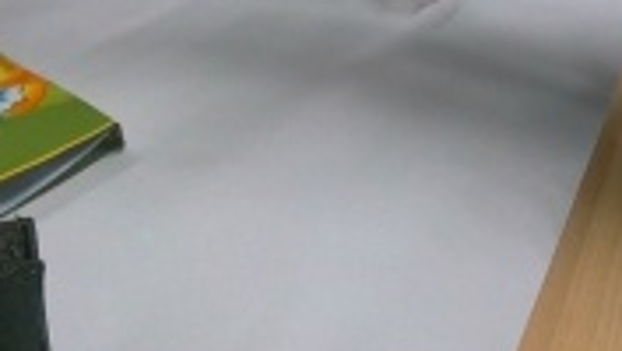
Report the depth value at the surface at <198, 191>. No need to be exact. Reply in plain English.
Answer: Roughly 10 inches.
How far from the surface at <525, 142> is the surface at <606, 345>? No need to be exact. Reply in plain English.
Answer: About 4 inches apart.
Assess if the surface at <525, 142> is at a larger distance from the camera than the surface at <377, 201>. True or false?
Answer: true
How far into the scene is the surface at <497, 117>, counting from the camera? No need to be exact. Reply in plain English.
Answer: The depth is 12 inches.
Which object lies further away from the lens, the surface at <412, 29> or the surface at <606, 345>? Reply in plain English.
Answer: The surface at <412, 29>, it's more distant.
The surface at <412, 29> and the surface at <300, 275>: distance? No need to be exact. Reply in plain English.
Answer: Around 7 inches.
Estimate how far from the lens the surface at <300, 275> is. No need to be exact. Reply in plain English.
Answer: About 9 inches.
